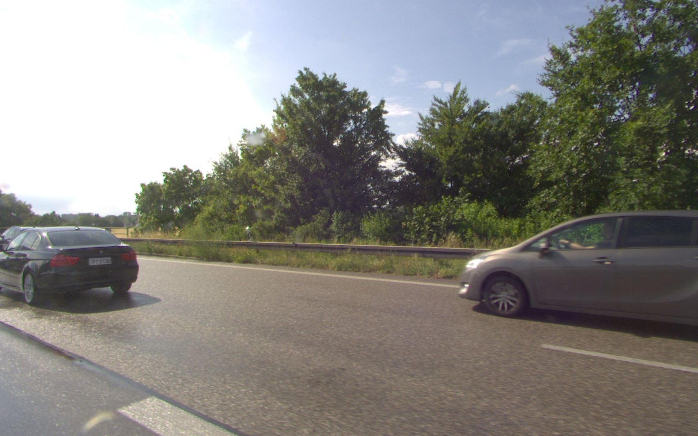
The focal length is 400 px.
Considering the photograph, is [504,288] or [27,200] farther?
[27,200]

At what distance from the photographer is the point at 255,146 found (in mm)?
22534

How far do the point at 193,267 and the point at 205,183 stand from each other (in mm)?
24026

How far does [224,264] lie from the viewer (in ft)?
49.5

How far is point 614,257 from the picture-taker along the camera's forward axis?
538 centimetres

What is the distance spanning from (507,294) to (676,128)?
9.46 metres

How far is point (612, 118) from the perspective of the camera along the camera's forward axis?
14808 millimetres

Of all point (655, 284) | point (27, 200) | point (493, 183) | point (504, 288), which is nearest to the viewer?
point (655, 284)

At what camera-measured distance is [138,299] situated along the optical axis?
7.99m

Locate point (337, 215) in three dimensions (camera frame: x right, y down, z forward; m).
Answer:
(-0.52, -0.11, 17.40)

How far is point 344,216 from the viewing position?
17.8 meters

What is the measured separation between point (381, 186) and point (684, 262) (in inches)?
576

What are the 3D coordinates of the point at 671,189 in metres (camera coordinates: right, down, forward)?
(8.78, -0.75, 10.83)

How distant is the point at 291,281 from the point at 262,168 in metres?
12.0

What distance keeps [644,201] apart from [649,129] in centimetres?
297

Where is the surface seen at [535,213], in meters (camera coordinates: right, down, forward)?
(7.03, -0.17, 15.05)

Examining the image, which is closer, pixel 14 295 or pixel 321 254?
pixel 14 295

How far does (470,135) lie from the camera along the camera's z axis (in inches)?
677

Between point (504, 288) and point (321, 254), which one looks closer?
point (504, 288)

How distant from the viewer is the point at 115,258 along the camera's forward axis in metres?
7.65

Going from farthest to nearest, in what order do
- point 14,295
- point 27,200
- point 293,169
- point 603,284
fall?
point 27,200, point 293,169, point 14,295, point 603,284

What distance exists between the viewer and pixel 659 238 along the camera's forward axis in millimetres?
5168

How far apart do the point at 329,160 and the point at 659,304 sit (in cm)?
1486
